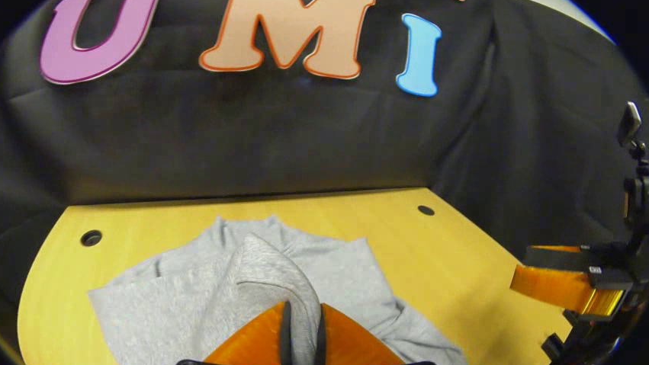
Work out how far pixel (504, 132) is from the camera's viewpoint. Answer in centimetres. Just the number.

64

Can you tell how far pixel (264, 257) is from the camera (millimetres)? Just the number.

165

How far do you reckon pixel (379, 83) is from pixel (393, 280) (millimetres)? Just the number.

452

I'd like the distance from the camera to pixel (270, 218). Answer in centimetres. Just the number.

47

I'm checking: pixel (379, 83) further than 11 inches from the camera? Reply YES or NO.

YES

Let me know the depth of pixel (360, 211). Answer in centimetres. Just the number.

58

